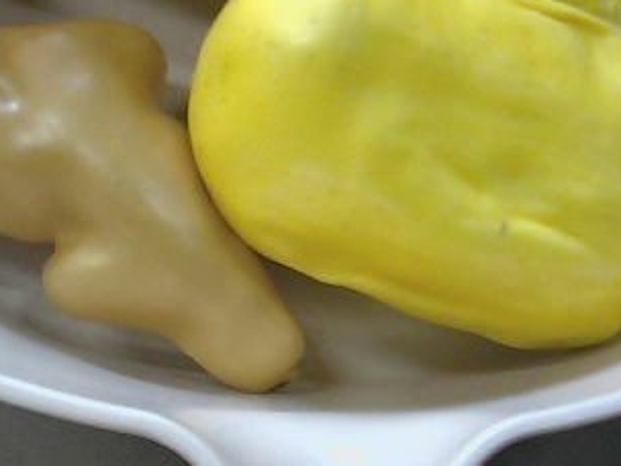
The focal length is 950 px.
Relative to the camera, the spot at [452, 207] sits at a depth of 15 centimetres.
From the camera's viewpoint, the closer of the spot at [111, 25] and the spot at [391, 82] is the spot at [391, 82].
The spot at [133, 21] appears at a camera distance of 21 centimetres.
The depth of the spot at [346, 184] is 15 centimetres.
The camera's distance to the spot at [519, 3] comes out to 16 centimetres.
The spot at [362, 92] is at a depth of 15 centimetres.
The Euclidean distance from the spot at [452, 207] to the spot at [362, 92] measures 2 centimetres.
